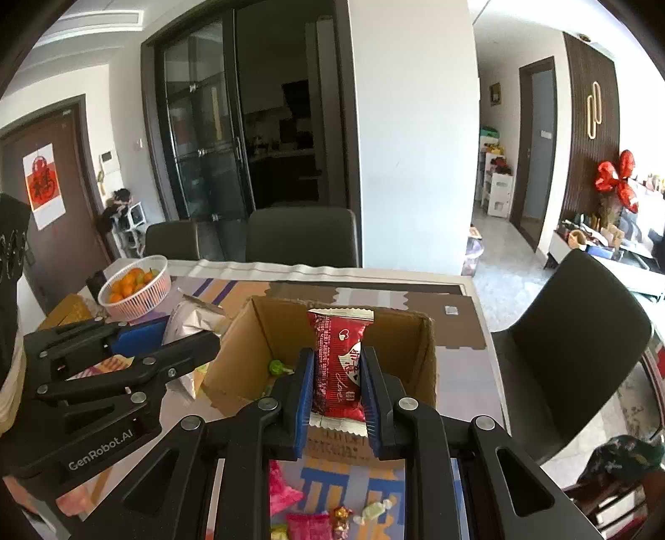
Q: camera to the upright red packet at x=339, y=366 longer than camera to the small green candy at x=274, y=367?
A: Nope.
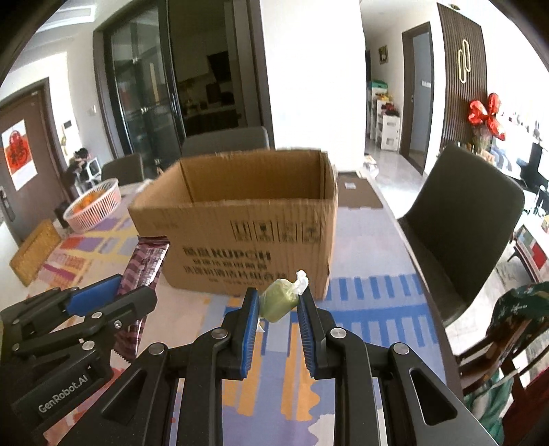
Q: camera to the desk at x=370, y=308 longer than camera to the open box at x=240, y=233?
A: Yep.
